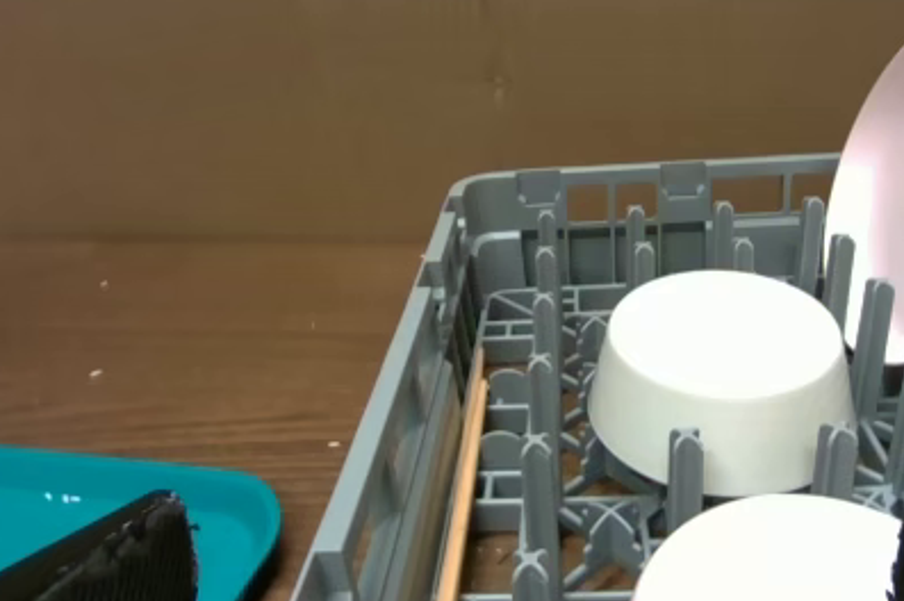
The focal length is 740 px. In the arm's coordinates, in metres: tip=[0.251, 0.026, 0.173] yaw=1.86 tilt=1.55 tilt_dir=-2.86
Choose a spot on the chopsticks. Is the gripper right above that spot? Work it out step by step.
Chopsticks: at (458, 520)
Going straight down, the gripper lands: below the image
Gap right in the image ≈ -0.045 m
Gap up in the image ≈ 0.163 m
Image right, in the arm's axes = (cos(yaw), sin(yaw)) = (cos(1.86), sin(1.86)) = (-0.285, 0.958)
Image up, in the arm's axes = (-sin(yaw), cos(yaw)) = (-0.958, -0.285)
Move = gap right · image right + gap up · image up = -0.045 · (-0.285, 0.958) + 0.163 · (-0.958, -0.285) = (-0.143, -0.090) m
Goal = tip + move = (0.251, 0.026) + (-0.143, -0.090) = (0.108, -0.064) m
Distance to move = √((-0.143)² + (-0.090)²) = 0.169 m
Lined up (within 0.02 m)? 0.169 ≥ 0.02, so no
